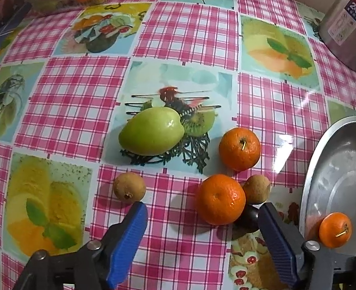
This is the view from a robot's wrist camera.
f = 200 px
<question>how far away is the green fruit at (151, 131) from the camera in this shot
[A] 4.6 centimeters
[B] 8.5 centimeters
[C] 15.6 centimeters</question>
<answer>[C]</answer>
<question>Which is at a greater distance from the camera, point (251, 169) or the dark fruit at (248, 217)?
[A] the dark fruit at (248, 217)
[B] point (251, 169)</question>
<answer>[B]</answer>
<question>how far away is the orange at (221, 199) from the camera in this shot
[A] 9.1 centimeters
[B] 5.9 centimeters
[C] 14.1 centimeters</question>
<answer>[C]</answer>
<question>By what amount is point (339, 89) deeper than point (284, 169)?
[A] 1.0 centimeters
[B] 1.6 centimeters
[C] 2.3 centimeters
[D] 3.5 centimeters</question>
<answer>[D]</answer>
